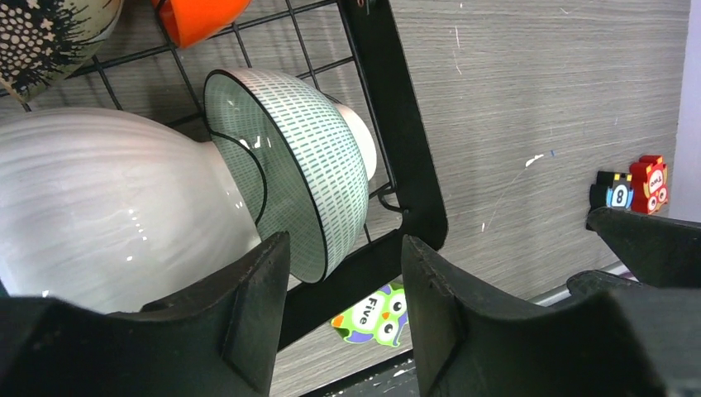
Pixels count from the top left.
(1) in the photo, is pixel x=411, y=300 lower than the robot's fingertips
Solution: yes
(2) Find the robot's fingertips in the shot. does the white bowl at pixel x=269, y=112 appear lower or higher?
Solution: higher
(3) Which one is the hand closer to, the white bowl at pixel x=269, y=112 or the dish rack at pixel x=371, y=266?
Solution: closer: the white bowl
